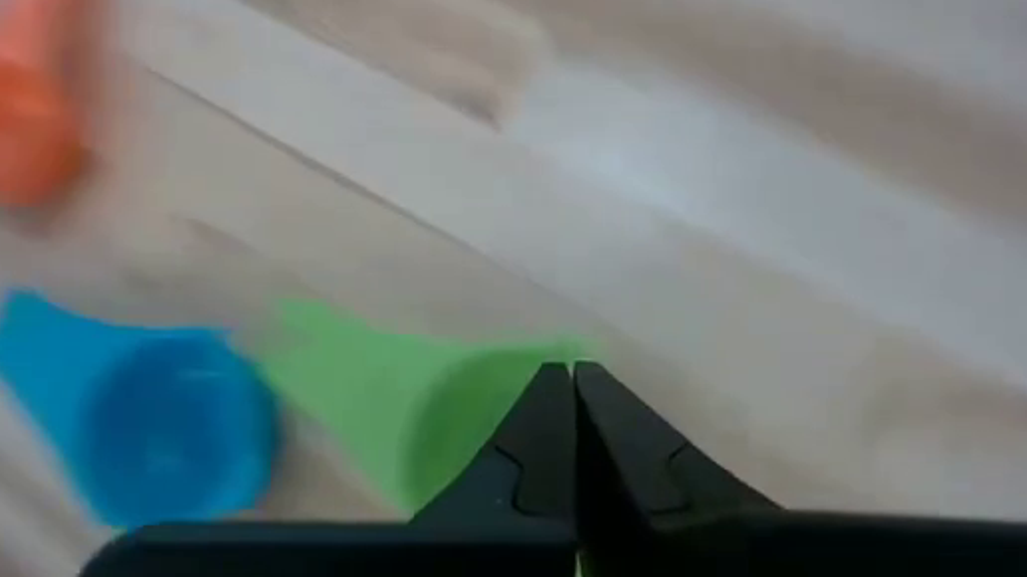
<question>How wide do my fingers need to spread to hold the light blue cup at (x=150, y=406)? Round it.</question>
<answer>I'd estimate 3 inches.</answer>
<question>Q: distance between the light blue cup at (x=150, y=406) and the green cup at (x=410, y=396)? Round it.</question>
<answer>About 3 inches apart.</answer>
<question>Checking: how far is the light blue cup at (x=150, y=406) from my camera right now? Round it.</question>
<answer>It's roughly 8 inches from the lens.</answer>
